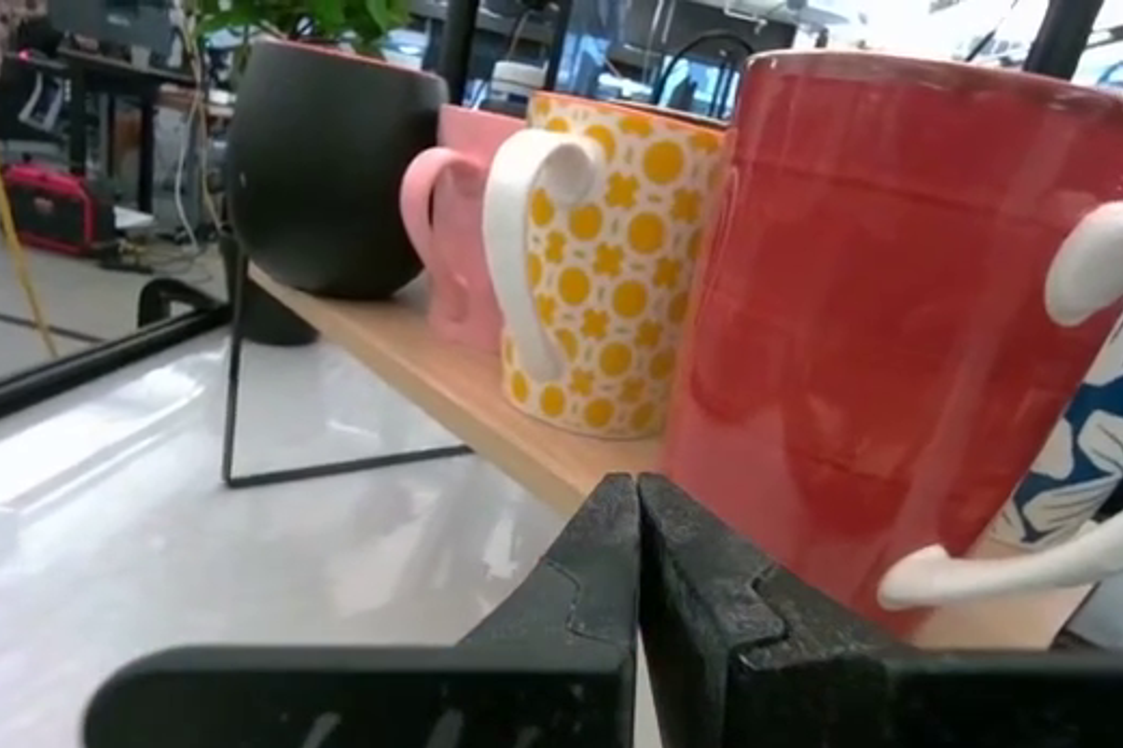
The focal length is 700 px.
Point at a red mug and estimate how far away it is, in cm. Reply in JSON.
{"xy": [908, 324], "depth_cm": 13.0}
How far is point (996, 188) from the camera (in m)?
0.12
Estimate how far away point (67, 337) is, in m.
2.83
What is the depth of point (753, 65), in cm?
14.4
